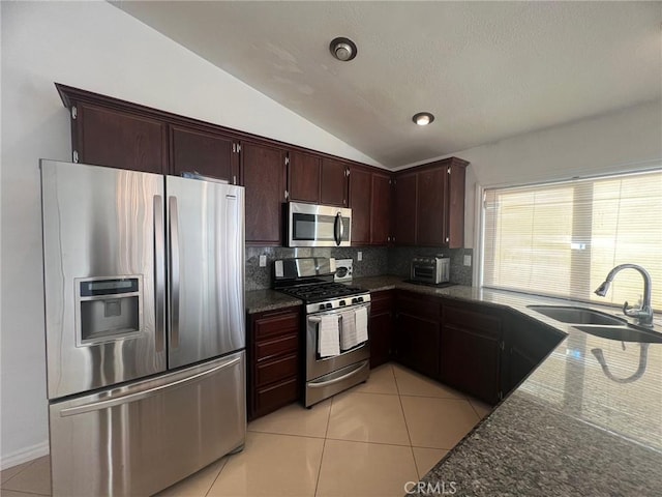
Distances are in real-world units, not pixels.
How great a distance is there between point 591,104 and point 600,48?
23.8 inches

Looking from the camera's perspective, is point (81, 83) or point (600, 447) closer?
point (600, 447)

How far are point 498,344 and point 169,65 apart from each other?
141 inches

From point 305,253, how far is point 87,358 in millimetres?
1996

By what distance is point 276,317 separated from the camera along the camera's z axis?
2.11 metres

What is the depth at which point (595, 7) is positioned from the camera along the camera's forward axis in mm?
1358

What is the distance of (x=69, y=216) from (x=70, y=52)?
145 centimetres

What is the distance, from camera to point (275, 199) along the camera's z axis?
7.97ft

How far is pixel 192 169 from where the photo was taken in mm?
1979

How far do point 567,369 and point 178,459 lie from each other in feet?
6.62

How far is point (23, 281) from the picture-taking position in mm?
1709

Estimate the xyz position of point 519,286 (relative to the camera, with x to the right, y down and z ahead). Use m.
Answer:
(1.95, 0.39, 2.69)

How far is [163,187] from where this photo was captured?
144cm

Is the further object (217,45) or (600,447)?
(217,45)

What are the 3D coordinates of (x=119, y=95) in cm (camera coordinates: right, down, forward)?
(-158, -114, 194)

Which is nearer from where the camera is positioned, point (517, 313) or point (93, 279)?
point (93, 279)

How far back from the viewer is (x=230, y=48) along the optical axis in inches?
82.7

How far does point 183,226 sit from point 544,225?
309 cm

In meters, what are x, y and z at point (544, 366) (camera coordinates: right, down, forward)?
(0.86, 0.47, 1.05)

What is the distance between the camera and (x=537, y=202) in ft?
8.39

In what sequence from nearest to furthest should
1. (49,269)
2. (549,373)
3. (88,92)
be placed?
(549,373), (49,269), (88,92)

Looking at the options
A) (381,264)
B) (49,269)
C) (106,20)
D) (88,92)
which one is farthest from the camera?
(381,264)

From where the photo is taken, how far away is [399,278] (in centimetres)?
351
